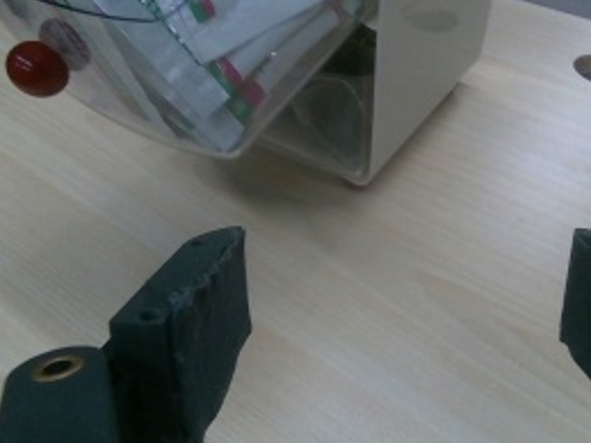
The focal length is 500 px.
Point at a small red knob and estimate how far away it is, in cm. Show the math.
Position in the image: (35, 67)
Edges: (18, 87), (54, 51)
Size in the image = √((54 - 18)² + (87 - 51)²) = 51 px
Physical size ≈ 1.6 cm
Depth = focal length · physical size / size in the image = 500 · 1.6 / 51 = 15.7 cm
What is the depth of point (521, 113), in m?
0.339
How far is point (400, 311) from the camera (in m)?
0.229
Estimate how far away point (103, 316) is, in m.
0.223
